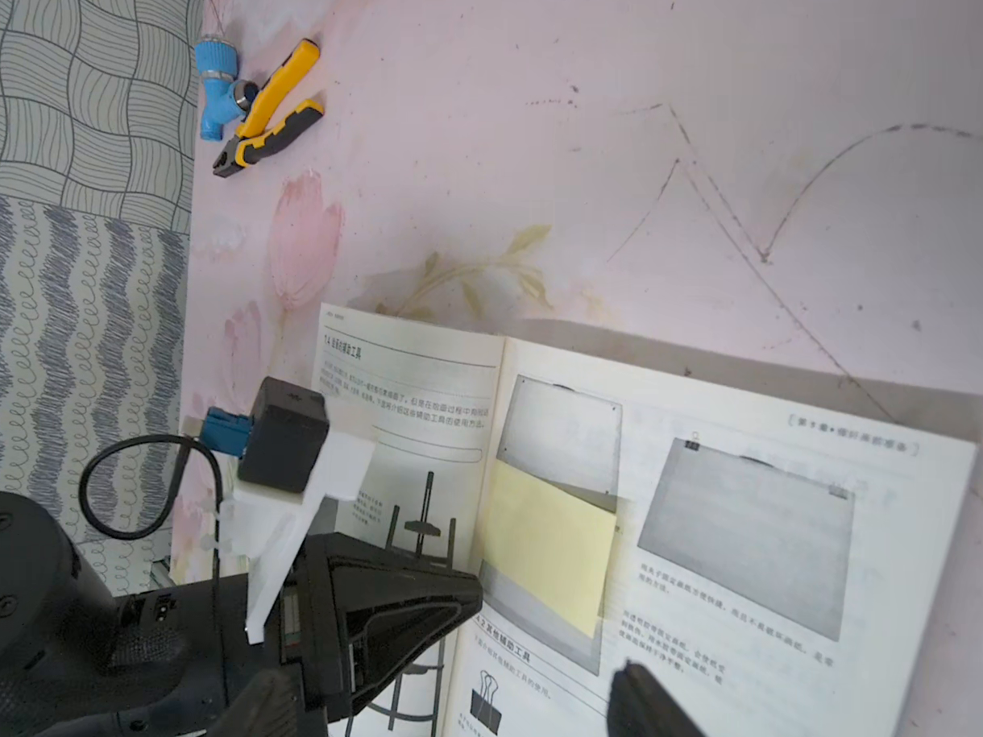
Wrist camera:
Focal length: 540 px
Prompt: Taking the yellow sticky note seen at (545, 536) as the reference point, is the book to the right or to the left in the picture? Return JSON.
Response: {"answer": "right"}

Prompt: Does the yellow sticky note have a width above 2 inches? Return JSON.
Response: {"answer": true}

